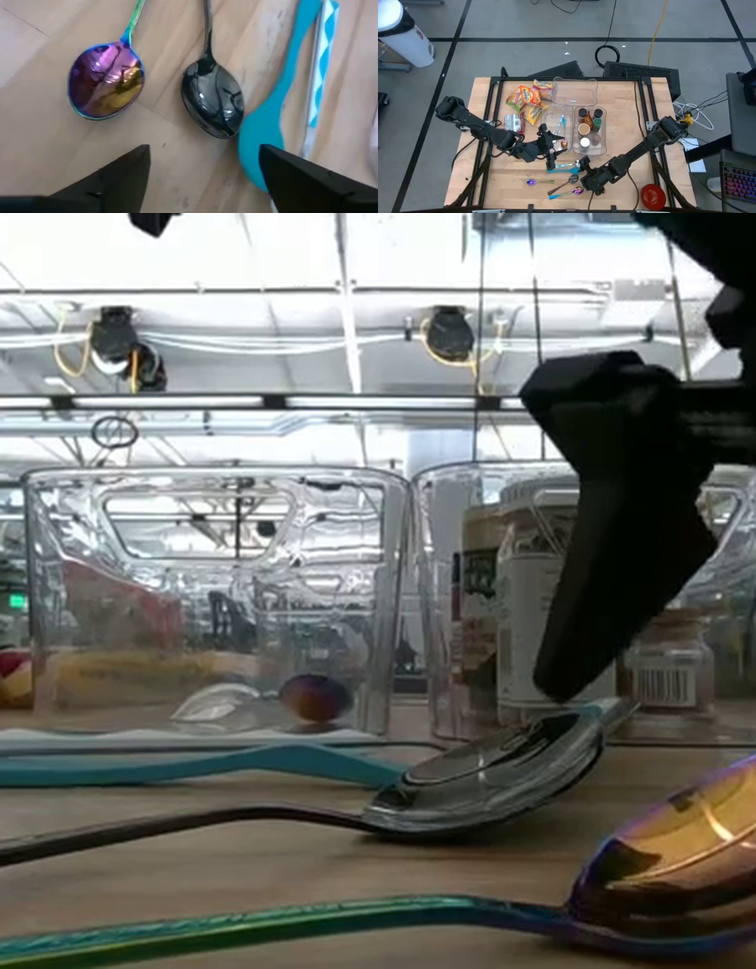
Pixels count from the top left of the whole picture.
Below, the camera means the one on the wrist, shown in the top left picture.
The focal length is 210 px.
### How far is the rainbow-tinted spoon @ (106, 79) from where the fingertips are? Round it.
Approx. 0.06 metres.

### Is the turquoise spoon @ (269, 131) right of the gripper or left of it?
Right.

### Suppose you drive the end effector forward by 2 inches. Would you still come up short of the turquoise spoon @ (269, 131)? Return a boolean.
False

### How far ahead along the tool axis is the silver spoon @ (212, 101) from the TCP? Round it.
Approx. 0.01 metres.

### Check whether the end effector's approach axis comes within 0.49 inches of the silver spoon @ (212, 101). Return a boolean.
False

